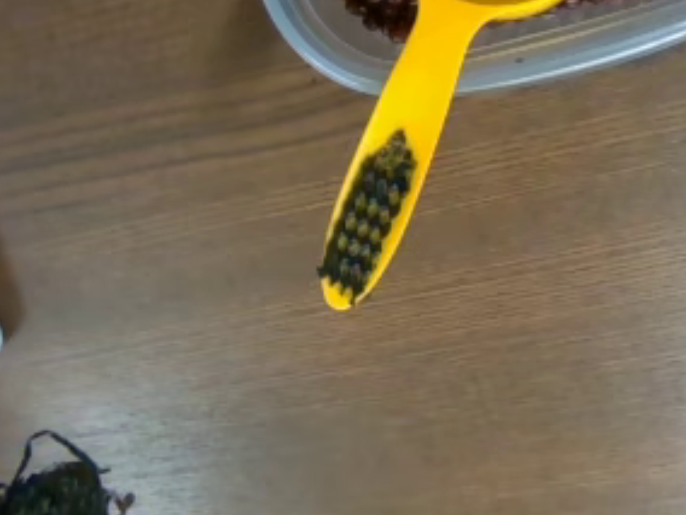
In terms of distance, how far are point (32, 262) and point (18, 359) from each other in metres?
0.05

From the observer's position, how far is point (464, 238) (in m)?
0.32

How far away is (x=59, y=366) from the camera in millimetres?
391

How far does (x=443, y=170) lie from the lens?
12.17 inches

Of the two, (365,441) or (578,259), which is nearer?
(578,259)

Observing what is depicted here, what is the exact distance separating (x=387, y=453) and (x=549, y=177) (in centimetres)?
15.0

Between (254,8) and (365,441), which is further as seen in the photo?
(365,441)

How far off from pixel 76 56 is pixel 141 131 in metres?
0.04

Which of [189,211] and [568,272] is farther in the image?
[189,211]

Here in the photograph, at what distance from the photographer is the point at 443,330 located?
335 mm

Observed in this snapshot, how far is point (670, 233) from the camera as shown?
294 mm

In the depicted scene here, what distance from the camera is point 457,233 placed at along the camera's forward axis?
317 mm

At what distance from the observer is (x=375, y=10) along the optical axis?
250 millimetres

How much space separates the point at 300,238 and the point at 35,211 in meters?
0.12

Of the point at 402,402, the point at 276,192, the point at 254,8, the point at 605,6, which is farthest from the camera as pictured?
the point at 402,402

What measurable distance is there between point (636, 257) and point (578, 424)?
0.271 ft

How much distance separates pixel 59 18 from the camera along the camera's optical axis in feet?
1.07

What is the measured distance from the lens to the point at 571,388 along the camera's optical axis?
0.33m

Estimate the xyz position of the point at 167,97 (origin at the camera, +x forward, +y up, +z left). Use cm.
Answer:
(32.7, 6.4, 6.7)

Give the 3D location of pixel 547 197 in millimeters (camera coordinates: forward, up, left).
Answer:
(302, 24, -81)

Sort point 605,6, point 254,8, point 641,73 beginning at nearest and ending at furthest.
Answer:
point 605,6 → point 641,73 → point 254,8

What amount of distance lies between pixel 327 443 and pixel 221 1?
198 mm

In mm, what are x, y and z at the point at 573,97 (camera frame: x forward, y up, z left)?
(285, 60, -87)
